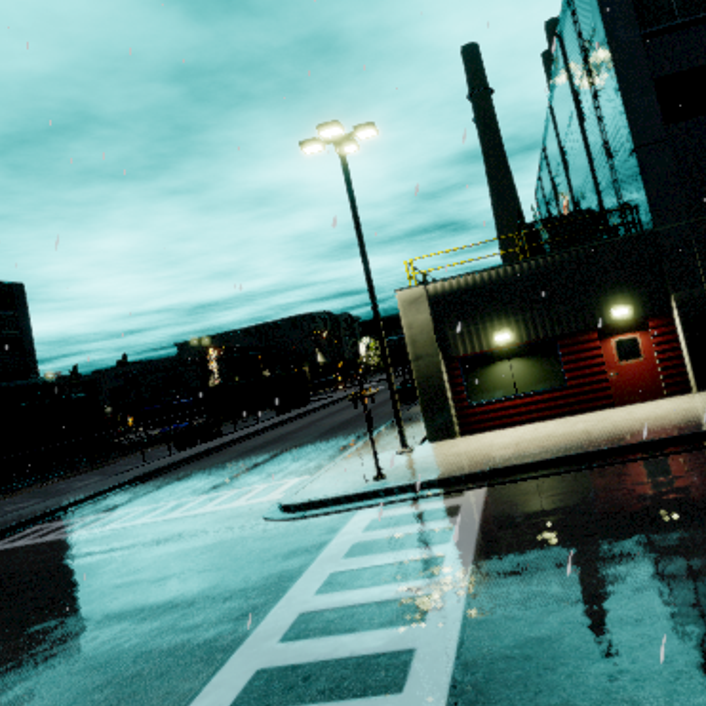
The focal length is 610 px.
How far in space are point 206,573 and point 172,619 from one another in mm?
1989

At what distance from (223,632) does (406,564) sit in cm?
275

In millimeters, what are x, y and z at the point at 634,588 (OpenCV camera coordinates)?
(3226, 2663, 6891)

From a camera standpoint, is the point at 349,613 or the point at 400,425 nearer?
the point at 349,613

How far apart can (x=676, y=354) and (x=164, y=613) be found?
14.9 meters

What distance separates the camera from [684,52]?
16780mm

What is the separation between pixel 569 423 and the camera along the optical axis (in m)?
16.9

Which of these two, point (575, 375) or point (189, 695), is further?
point (575, 375)

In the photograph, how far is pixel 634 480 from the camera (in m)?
11.0

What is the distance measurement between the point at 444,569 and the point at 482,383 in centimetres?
1057

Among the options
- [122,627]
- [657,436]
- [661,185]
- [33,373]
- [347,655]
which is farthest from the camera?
[33,373]

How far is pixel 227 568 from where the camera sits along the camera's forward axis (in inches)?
464

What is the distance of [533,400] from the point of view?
18.4 meters

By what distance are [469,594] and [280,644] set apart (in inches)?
94.7

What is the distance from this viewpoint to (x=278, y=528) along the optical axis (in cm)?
1394

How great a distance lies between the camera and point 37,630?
10.8m

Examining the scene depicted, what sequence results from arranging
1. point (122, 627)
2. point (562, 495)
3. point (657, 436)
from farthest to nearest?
point (657, 436), point (562, 495), point (122, 627)

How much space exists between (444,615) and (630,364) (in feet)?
42.1

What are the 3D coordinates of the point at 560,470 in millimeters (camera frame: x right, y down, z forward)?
(4401, 2448, 12671)

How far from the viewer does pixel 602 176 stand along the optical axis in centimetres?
2367

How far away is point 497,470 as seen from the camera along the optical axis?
13.4 meters

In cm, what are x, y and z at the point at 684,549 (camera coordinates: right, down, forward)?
(422, 247, 759)

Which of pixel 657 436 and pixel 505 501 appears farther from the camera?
pixel 657 436
